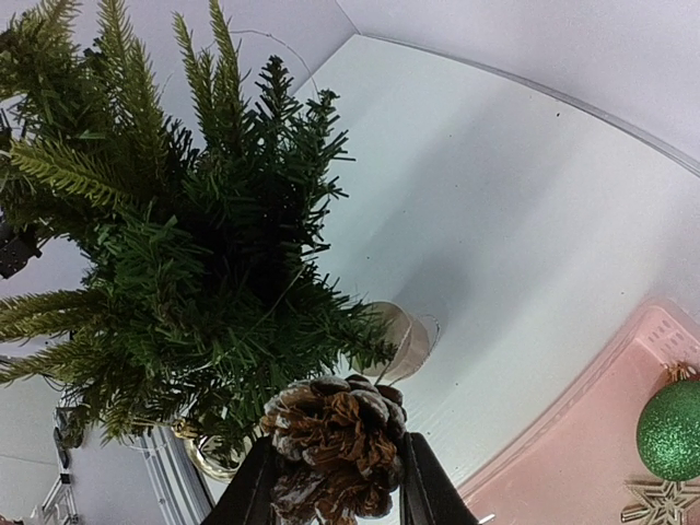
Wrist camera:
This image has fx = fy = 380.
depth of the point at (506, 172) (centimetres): 39.0
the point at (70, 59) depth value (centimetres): 9.7
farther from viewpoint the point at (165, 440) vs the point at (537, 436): point at (165, 440)
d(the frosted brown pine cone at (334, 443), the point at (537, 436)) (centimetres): 28.1
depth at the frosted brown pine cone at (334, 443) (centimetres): 8.4
